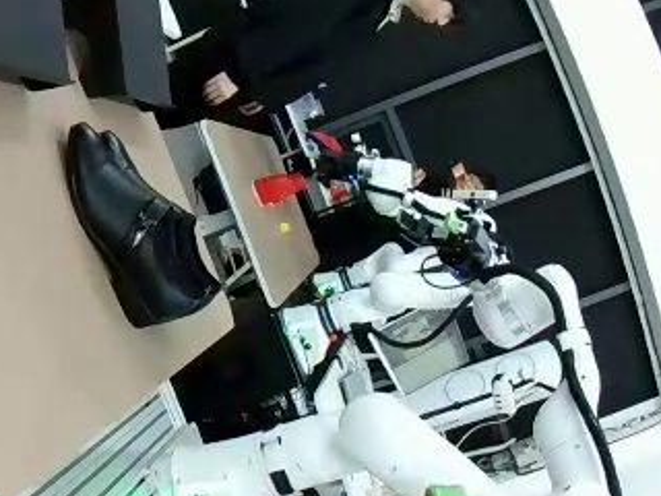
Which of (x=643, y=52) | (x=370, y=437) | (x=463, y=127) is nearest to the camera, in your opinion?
(x=370, y=437)

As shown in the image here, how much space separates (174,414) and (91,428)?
0.541 metres

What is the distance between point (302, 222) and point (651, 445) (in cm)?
289.5

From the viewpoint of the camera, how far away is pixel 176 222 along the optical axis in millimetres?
939

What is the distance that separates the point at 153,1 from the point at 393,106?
3.815 m

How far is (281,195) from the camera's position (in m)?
2.647

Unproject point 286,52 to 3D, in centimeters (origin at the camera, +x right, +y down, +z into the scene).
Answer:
(-14.3, -68.2, 255.8)

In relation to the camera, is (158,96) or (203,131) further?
(203,131)

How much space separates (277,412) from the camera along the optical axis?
7.564 feet

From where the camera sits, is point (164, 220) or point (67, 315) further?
point (164, 220)

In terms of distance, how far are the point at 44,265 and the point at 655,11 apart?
180.97 inches

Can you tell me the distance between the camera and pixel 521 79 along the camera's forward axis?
4.735 metres

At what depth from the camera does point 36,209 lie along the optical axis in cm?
76.4

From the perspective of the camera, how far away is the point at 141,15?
3.639 feet

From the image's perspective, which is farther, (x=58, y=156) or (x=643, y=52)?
(x=643, y=52)

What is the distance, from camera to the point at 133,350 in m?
0.875

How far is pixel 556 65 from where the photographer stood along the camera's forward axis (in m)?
4.654

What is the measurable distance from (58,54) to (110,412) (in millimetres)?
410

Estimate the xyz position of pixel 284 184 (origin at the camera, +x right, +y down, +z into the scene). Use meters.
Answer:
(-0.162, -0.224, 2.658)

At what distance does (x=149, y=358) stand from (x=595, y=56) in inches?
165.00

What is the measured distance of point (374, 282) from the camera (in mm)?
2344

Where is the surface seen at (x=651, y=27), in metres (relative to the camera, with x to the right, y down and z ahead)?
(2.070, -1.400, 4.358)

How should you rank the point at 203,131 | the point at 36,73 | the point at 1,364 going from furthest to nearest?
the point at 203,131 → the point at 36,73 → the point at 1,364
